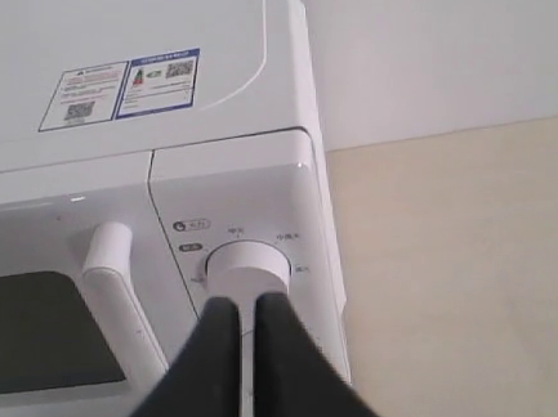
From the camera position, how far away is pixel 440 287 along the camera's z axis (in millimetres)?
562

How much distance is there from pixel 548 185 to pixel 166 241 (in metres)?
0.436

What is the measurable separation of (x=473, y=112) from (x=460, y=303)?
0.235 m

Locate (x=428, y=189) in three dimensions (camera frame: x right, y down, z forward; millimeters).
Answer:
(151, -19, 652)

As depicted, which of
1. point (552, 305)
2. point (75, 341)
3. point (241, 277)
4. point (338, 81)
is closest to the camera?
point (241, 277)

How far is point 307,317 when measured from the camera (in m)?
0.376

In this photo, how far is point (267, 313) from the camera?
0.354ft

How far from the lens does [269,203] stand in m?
0.315

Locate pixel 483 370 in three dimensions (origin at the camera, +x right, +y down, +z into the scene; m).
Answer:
(0.154, 0.121, 0.500)

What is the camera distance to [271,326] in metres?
0.102

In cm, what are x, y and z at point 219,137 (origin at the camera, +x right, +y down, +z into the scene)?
(-3.1, -3.7, 32.5)

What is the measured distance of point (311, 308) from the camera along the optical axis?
0.371 metres

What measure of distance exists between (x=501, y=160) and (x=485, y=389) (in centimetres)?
26.7

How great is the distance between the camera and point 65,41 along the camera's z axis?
0.443 metres

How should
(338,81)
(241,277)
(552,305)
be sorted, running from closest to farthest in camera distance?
1. (241,277)
2. (552,305)
3. (338,81)

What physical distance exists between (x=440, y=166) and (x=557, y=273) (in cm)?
16.9

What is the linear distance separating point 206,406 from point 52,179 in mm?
271

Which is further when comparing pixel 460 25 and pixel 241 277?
pixel 460 25

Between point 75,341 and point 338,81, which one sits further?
point 338,81

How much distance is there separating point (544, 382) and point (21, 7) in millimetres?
499

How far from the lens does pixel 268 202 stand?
1.032ft

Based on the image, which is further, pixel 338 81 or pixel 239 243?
pixel 338 81

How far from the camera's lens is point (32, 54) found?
0.438 meters
